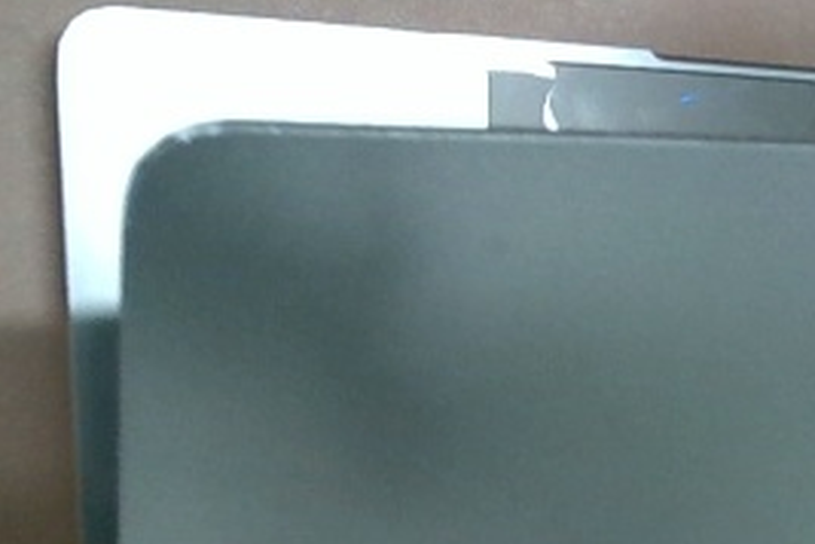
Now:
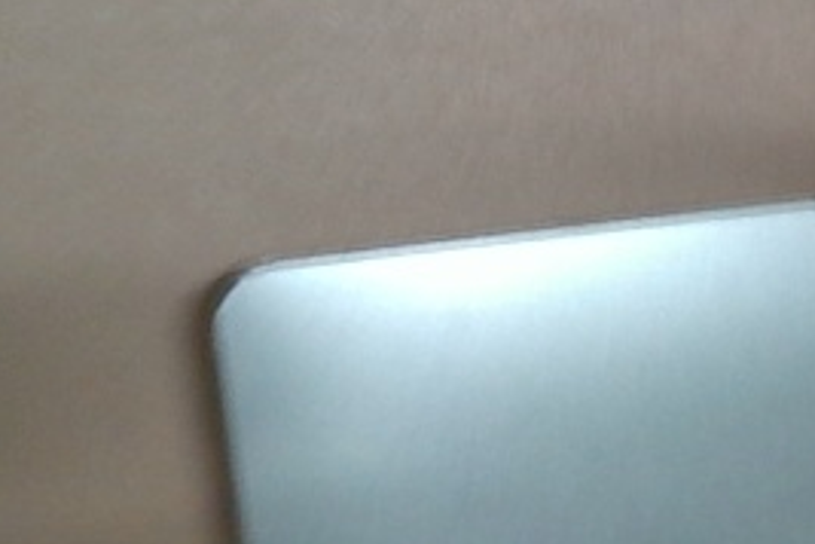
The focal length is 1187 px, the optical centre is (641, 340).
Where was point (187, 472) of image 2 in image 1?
[29, 200]
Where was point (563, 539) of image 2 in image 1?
hidden
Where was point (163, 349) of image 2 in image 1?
[17, 78]
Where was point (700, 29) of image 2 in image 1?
out of view
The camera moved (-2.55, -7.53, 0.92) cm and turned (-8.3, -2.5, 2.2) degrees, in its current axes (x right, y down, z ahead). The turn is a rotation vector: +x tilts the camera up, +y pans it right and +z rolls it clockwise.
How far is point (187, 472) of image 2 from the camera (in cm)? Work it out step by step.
Same point in image 1: (29, 200)
Lens distortion: small
Without the rotation = (29, 200) rotated by (8.3, 2.5, -2.2) degrees = (70, 49)
Disparity in y = 49 - 472 = -423 px
Pixels from centre = 49 - 340 = -291 px
Depth = (focal length * move down - pixels from centre * move ahead) / disparity = (1187 * (-7.53) - (-291) * 0.92) / (-423) = (-8938.11 - (-267.72)) / (-423) = -8670.39 / (-423) = 20.5 cm
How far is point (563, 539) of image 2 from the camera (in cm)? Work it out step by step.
Same point in image 1: hidden, so can't triangulate
Estimated depth ≈ 23.5 cm
